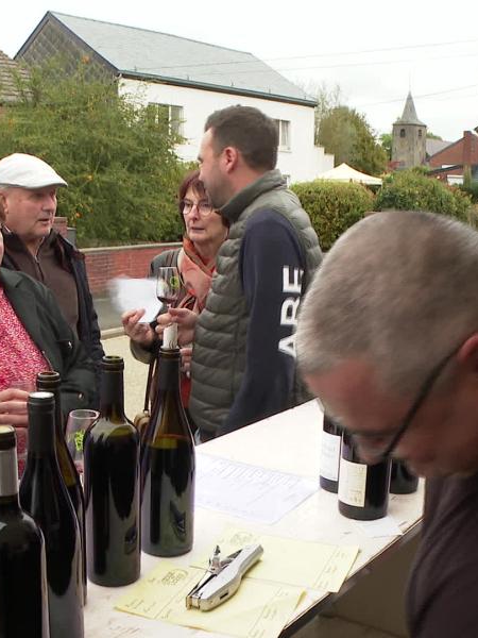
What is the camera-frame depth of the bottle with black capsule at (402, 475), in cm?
238.5
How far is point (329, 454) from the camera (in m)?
2.350
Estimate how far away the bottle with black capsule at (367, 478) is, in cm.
217.0
